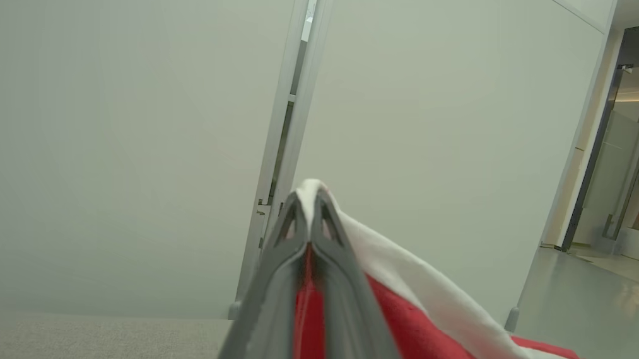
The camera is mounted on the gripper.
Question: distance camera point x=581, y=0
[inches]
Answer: ~39 in

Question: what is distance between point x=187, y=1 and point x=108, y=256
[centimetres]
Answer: ~54 cm

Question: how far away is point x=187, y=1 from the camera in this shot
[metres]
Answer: ~0.57 m

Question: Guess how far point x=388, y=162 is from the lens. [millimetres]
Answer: ~817 mm

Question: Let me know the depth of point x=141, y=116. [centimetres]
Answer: ~59 cm

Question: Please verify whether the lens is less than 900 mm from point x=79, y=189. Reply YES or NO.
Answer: YES

